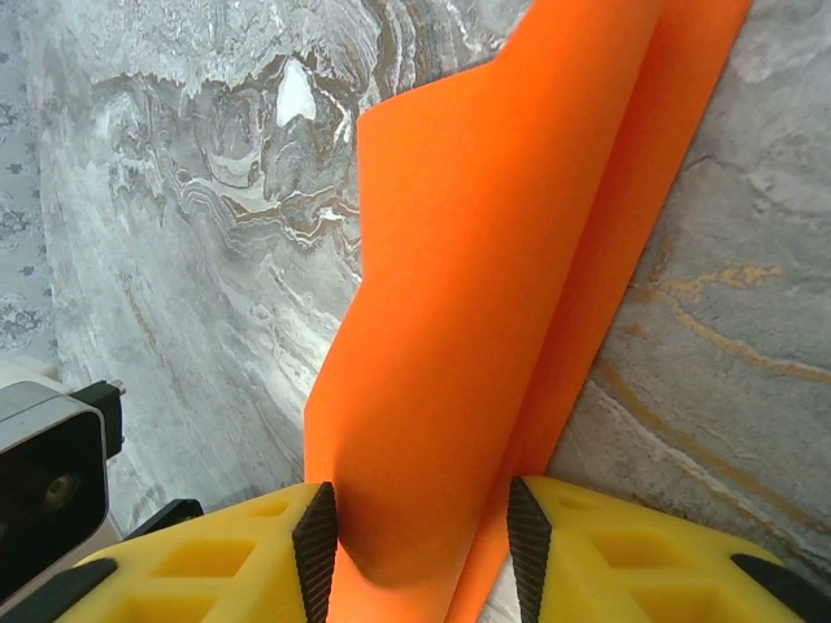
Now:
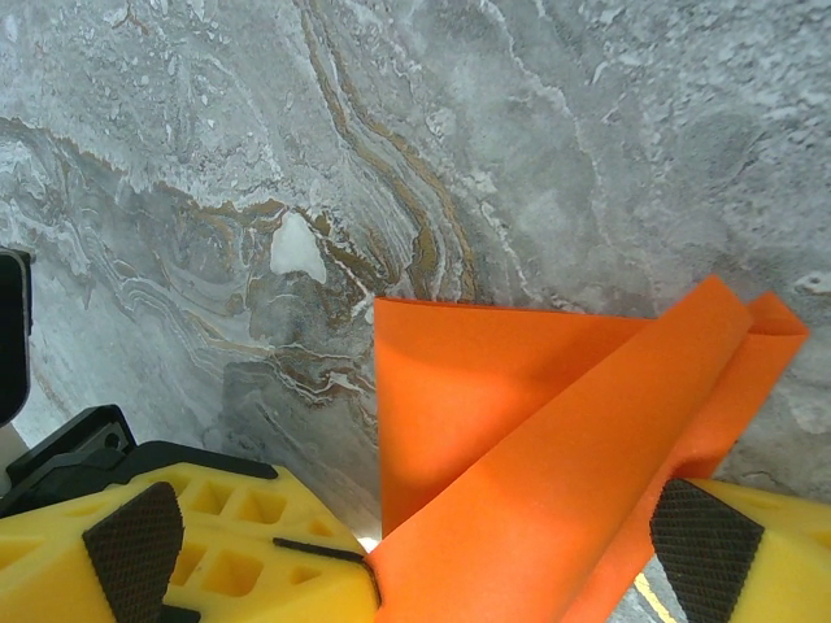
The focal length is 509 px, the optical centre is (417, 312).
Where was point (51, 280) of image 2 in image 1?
[140, 210]
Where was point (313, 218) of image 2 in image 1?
[305, 57]
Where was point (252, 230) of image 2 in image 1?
[264, 92]
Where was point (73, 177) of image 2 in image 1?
[154, 106]
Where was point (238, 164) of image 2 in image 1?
[254, 33]
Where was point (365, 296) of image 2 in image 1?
[343, 116]
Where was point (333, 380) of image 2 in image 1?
[322, 217]
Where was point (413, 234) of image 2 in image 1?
[377, 32]
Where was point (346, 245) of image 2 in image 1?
[328, 72]
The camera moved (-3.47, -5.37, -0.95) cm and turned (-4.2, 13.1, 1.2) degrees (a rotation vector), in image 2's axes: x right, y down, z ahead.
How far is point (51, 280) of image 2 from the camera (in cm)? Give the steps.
In image 1: (140, 210)
Lens distortion: small
Corrected for the turn = (140, 210) rotated by (4.2, -13.1, -1.2) degrees = (-47, 157)
Disparity in y = 157 − 280 = -123 px
Pixels from centre = 157 − 312 = -155 px
Depth = (focal length × move down − pixels from centre × move ahead) / disparity = (509 × (-5.37) − (-155) × (-0.95)) / (-123) = (-2733.33 − 147.25) / (-123) = -2880.58 / (-123) = 23.4 cm
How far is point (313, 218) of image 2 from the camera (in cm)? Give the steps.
In image 1: (305, 57)
Lens distortion: small
Corrected for the turn = (305, 57) rotated by (4.2, -13.1, -1.2) degrees = (159, -12)
Disparity in y = -12 − 218 = -230 px
Pixels from centre = -12 − 312 = -324 px
Depth = (focal length × move down − pixels from centre × move ahead) / disparity = (509 × (-5.37) − (-324) × (-0.95)) / (-230) = (-2733.33 − 307.8) / (-230) = -3041.13 / (-230) = 13.2 cm
